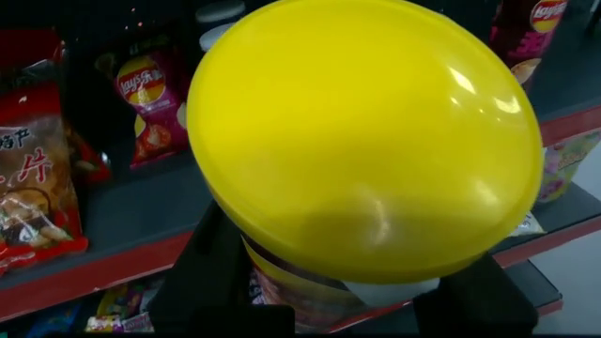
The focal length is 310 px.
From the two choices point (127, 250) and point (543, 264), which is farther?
point (543, 264)

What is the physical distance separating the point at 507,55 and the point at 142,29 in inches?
21.74

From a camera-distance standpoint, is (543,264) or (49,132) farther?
(543,264)

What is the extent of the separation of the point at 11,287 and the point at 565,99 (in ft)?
2.69

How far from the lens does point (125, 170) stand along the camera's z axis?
20.59 inches

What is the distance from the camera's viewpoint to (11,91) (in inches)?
18.07

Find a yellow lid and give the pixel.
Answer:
(365, 131)

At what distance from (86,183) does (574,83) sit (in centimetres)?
82.7

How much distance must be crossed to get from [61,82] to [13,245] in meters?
0.26

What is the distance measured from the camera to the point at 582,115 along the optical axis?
1.470 ft

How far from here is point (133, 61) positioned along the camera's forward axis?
1.570 ft

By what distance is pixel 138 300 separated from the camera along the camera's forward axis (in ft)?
2.53

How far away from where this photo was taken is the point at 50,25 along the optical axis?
18.84 inches

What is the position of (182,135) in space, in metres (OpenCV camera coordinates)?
(-0.196, -0.066, 0.497)

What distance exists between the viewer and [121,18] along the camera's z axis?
19.25 inches

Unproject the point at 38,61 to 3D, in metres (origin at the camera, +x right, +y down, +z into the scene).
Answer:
(-0.415, -0.181, 0.476)

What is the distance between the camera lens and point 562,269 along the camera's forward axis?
1.21 metres

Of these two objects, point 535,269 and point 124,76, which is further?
point 535,269
